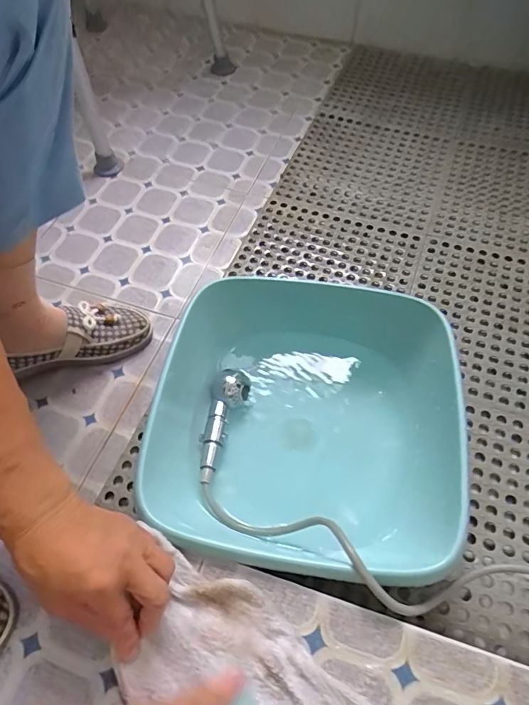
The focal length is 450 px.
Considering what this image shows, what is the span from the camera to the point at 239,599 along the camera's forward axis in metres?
0.388

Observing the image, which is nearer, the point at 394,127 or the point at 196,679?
the point at 196,679

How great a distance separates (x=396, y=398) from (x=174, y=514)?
0.297 meters

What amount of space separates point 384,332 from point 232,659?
383 millimetres

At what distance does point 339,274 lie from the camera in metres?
0.728

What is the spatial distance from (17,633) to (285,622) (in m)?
0.227

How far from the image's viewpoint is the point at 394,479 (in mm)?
521

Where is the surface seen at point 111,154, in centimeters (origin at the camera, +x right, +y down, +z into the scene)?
(-30.2, -39.2, 88.6)

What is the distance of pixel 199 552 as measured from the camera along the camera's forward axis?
407mm

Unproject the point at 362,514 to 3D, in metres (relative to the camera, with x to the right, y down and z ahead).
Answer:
(0.111, 0.184, 0.508)

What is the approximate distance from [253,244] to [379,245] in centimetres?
21.5

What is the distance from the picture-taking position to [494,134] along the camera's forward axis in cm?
94.8

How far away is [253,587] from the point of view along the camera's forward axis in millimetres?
393

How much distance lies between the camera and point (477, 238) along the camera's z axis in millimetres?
759

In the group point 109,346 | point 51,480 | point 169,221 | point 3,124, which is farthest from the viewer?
point 169,221

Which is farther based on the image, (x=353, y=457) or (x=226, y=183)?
(x=226, y=183)

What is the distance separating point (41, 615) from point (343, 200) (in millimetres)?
761

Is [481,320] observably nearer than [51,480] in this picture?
No

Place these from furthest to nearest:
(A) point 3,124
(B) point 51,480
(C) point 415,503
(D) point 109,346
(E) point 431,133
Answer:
(E) point 431,133, (D) point 109,346, (C) point 415,503, (A) point 3,124, (B) point 51,480

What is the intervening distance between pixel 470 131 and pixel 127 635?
42.63 inches

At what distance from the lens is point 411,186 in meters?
0.841

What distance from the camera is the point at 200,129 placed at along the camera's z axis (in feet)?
3.306

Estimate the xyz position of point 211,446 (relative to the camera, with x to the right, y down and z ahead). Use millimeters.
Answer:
(-62, 109, 520)
